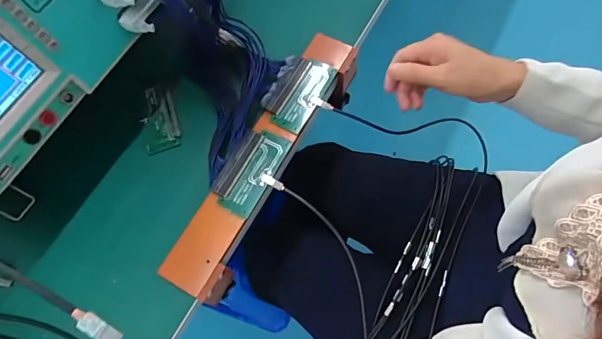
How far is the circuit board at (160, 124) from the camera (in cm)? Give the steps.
Opposite edges: (152, 87), (165, 150)
Physical size ≈ 7.7 cm
Size in pixels = √((165 - 152)² + (150 - 87)²) = 64 px
Focal length ≈ 390 px
Depth = focal length × physical size / size in pixels = 390 × 7.7 / 64 = 46.9 cm
